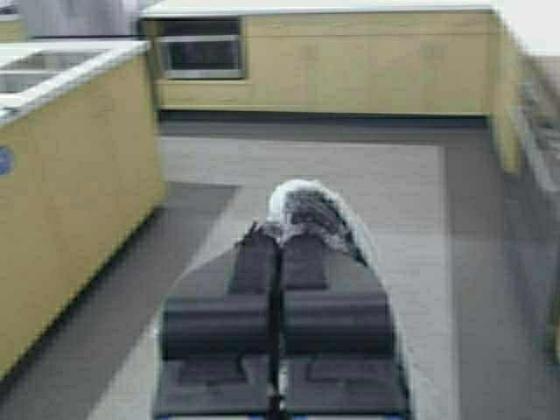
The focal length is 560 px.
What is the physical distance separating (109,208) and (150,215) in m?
0.451

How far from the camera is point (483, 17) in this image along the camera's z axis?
3090 mm

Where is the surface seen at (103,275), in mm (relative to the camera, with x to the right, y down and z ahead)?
(-793, 309, 2235)

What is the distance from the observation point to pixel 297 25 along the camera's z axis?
325.5 centimetres

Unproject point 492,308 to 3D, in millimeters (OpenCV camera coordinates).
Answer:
(655, 386, 1953)

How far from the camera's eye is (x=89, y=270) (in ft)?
6.870

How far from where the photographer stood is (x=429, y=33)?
3.173m

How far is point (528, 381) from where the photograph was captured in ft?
5.431

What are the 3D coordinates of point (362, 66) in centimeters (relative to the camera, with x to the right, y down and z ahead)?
(34.8, -77.0, 331.3)

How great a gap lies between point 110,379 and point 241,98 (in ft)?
7.038

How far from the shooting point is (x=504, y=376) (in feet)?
5.514

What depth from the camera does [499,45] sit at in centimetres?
296.5

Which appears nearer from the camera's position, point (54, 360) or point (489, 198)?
point (54, 360)

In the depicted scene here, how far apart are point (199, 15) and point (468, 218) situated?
1.946 m

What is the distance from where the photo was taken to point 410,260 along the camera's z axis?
2229mm

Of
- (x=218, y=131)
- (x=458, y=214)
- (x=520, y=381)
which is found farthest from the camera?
(x=218, y=131)

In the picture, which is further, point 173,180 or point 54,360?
point 173,180

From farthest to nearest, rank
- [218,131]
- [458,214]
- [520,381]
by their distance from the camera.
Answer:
[218,131], [458,214], [520,381]

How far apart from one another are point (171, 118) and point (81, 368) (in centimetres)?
220.8

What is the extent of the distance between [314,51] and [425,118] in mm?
792

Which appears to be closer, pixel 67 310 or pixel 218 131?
pixel 67 310

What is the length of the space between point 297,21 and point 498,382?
2.309 m

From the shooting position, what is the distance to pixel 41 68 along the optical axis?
2246mm
